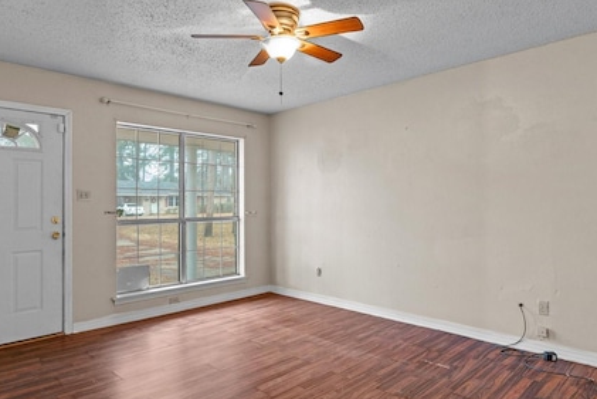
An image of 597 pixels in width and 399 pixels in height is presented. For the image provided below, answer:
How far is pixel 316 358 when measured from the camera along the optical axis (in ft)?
10.9

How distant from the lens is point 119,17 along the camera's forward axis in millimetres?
2816

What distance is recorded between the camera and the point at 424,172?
13.5 feet

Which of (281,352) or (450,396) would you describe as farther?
(281,352)

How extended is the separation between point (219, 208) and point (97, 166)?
1.65 metres

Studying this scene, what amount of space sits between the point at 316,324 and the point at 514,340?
1879mm

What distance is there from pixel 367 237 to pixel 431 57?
210 centimetres

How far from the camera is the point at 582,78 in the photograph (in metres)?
3.10

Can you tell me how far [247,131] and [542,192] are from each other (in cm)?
375

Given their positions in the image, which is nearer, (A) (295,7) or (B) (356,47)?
(A) (295,7)

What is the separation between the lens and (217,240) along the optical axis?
5459 mm

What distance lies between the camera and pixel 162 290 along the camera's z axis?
15.6 ft

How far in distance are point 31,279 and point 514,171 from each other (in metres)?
4.58

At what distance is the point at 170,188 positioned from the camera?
498 cm

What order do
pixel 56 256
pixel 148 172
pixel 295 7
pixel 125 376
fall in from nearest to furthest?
pixel 295 7
pixel 125 376
pixel 56 256
pixel 148 172

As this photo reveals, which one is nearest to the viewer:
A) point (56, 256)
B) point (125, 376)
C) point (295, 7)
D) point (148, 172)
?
point (295, 7)

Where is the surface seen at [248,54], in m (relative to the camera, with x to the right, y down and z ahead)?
(-0.43, -1.28, 3.51)

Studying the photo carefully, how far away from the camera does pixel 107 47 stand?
11.0ft

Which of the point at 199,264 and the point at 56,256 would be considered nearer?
the point at 56,256

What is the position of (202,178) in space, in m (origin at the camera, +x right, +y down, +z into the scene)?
(-1.27, -0.28, 5.30)

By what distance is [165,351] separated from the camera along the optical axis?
11.6 feet

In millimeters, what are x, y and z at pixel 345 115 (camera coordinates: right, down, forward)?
(587, -1040, 4895)

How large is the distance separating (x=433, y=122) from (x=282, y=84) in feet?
5.47
